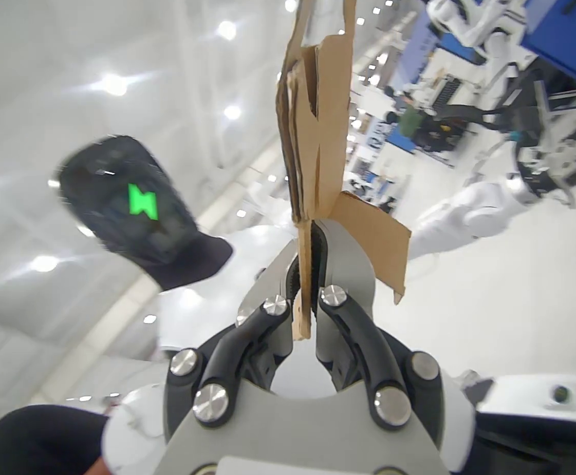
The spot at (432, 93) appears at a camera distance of 4.05 m.
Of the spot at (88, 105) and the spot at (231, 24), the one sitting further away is the spot at (231, 24).
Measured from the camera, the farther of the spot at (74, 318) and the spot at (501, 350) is the spot at (74, 318).
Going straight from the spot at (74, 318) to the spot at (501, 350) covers 6.59 m.
